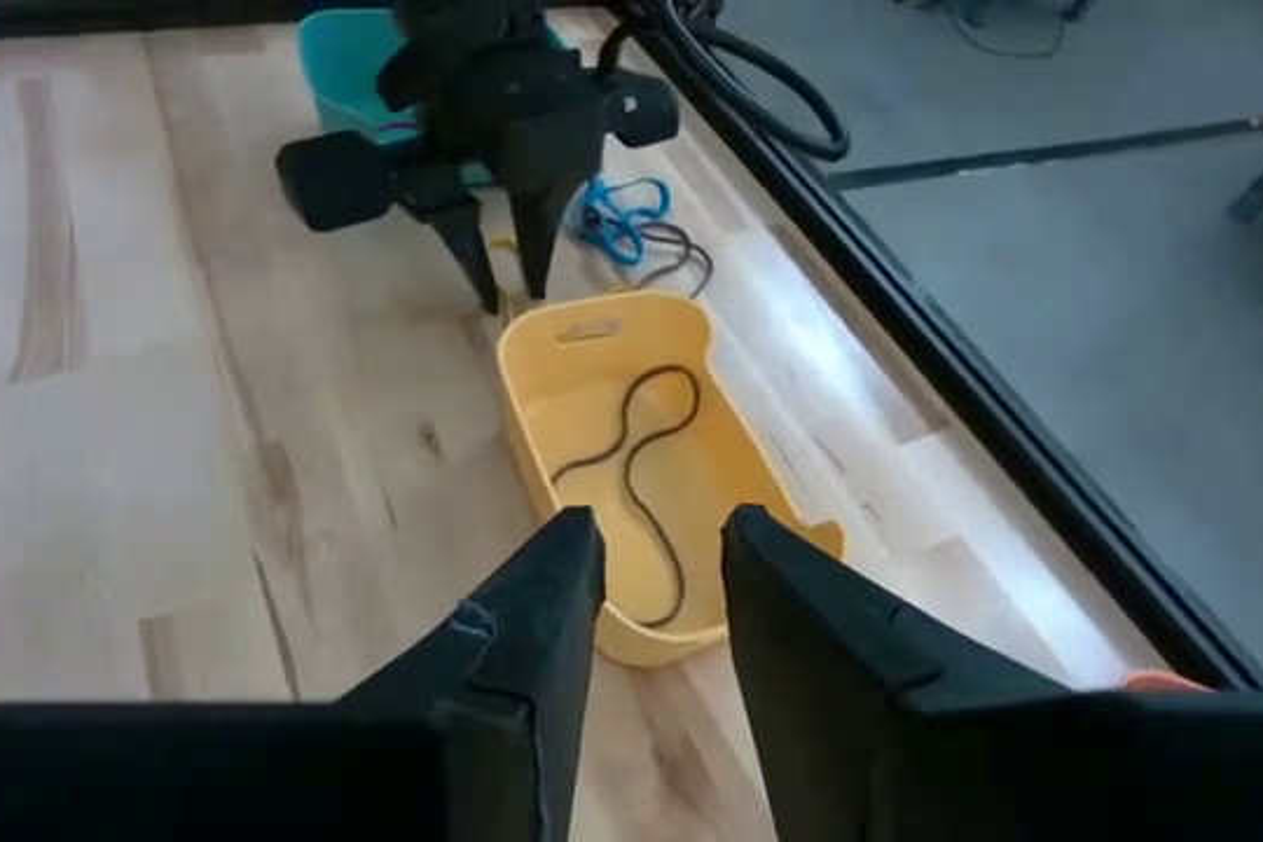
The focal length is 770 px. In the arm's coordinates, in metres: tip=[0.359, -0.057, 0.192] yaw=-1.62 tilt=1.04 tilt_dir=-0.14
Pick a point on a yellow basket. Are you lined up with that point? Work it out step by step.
Yellow basket: pixel (581, 349)
Spot straight below the gripper: (543, 823)
Offset right in the image ≈ 0.004 m
Offset up in the image ≈ 0.190 m
Image right, in the arm's axes = (cos(yaw), sin(yaw)) = (cos(-1.62), sin(-1.62)) = (-0.049, -0.999)
Image up, in the arm's axes = (-sin(yaw), cos(yaw)) = (0.999, -0.049)
Move = offset right * image right + offset up * image up = 0.004 * (-0.049, -0.999) + 0.190 * (0.999, -0.049) = (0.190, -0.013) m
New position = tip + move = (0.359, -0.057) + (0.190, -0.013) = (0.549, -0.070) m
Distance to move = sqrt(0.190^2 + (-0.013)^2) = 0.190 m
Lined up (within 0.02 m)? 0.190 >= 0.02, so no
